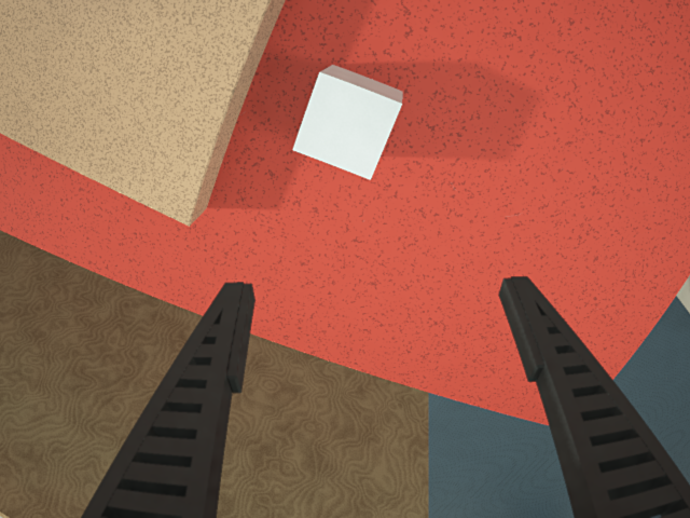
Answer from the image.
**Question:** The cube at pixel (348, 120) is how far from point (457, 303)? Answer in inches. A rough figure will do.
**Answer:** 6 inches

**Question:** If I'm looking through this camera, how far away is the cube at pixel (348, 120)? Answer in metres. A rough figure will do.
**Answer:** 0.20 metres

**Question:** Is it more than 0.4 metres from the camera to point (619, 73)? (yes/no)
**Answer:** no

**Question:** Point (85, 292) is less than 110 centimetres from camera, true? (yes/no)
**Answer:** yes

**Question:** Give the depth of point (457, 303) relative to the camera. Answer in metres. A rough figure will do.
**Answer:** 0.29 metres

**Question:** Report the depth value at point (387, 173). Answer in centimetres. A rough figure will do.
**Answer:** 25 centimetres

